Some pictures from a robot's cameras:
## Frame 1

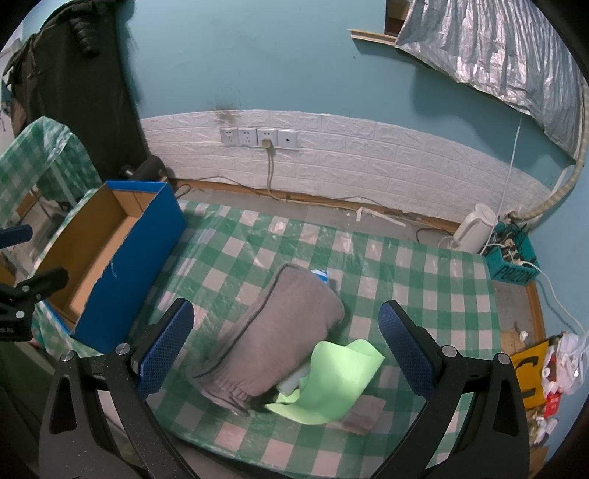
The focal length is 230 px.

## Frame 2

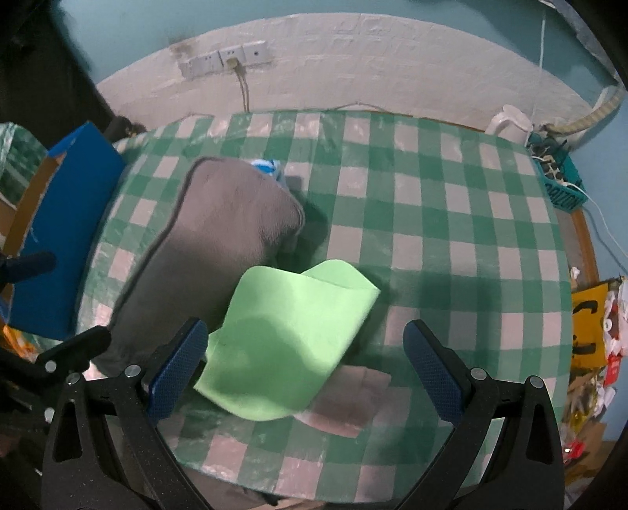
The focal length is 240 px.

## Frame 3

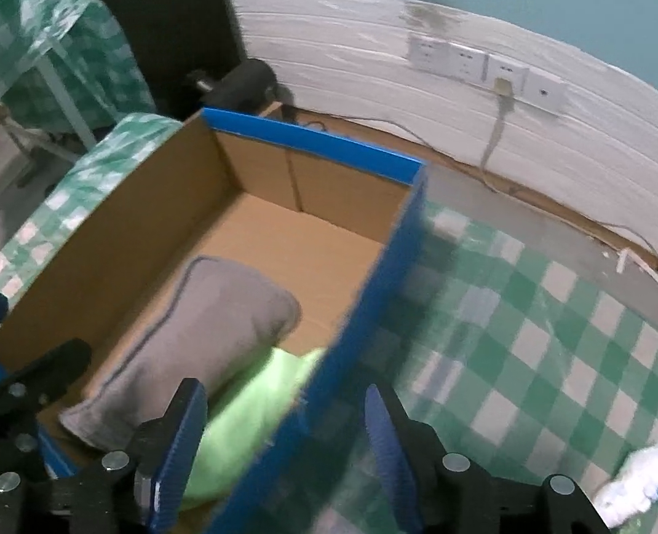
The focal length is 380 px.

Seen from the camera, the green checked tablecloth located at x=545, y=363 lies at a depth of 271mm.
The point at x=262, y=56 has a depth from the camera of 955mm.
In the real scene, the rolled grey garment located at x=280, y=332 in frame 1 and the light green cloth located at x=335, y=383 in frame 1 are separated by 89mm, point to point.
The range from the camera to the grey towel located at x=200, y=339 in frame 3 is 269mm.
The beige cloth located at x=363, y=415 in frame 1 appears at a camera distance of 190mm.
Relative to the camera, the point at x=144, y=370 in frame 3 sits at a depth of 244mm.
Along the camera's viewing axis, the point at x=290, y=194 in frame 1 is 1035mm out.
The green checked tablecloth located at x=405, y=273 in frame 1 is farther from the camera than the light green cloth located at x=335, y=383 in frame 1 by 145mm.
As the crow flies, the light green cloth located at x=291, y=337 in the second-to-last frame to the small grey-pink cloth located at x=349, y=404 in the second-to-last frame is 58mm.
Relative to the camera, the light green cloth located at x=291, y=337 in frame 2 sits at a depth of 142mm.
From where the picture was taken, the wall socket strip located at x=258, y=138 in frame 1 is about 858mm away.
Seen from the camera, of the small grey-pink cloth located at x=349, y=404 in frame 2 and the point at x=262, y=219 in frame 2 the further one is the point at x=262, y=219 in frame 2.
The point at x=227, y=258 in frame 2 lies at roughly 154mm from the camera.
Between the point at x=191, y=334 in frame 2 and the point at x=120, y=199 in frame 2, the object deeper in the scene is the point at x=120, y=199 in frame 2.
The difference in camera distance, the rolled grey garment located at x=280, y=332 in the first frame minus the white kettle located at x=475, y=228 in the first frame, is -384mm.
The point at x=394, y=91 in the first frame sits 572mm from the camera.
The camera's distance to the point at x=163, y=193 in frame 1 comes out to 351mm.
